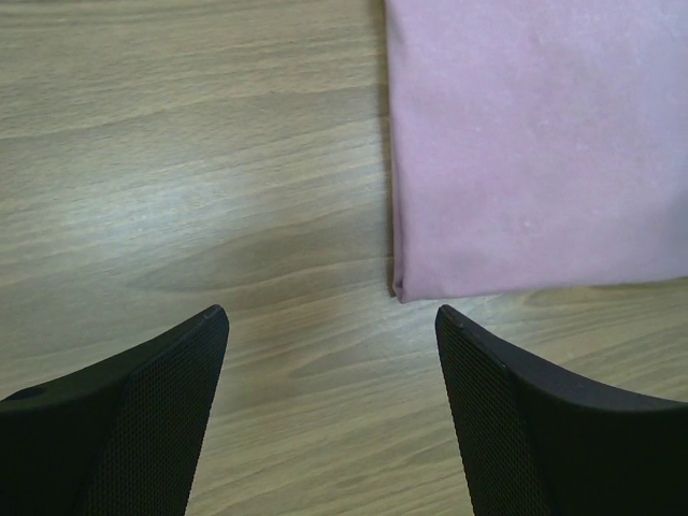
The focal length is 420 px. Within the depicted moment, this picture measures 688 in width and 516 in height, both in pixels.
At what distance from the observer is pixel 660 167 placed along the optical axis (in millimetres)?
261

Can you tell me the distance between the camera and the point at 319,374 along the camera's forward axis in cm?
23.3

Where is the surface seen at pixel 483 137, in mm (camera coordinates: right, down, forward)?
(77, -71, 237)

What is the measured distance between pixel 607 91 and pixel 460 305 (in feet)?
0.512

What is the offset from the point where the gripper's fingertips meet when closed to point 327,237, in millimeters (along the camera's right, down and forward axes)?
(-4, -33, 78)

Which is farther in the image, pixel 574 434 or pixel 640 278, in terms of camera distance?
pixel 640 278

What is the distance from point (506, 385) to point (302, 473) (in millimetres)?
185

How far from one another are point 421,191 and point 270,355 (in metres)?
0.121

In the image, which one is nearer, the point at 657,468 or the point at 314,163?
the point at 657,468

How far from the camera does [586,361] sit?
0.264 meters

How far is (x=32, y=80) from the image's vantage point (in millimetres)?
195

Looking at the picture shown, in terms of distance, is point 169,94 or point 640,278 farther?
point 640,278

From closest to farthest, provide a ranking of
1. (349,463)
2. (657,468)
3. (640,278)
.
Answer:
(657,468)
(349,463)
(640,278)

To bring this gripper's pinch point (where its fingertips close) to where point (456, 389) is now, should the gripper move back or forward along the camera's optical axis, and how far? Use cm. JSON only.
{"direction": "back", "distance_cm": 2.2}

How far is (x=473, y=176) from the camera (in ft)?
0.779

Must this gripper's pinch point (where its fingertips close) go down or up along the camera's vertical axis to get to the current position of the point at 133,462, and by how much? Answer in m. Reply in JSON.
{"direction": "down", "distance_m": 0.023}

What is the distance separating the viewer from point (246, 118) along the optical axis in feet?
0.701

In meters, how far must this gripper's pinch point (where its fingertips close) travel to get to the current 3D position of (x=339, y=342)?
0.087

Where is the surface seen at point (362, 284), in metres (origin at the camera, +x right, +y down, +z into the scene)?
(0.009, 0.012, 0.233)

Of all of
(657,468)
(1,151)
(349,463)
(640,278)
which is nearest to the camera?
(657,468)

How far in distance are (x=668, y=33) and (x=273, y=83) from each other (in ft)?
0.788

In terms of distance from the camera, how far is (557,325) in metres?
0.258

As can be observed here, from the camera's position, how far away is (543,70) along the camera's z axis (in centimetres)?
24.0

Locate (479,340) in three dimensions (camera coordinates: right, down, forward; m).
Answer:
(0.034, 0.020, 0.109)

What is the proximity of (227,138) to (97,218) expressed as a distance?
0.075m

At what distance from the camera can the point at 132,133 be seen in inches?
8.05

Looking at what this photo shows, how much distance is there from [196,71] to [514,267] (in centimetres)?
20.3
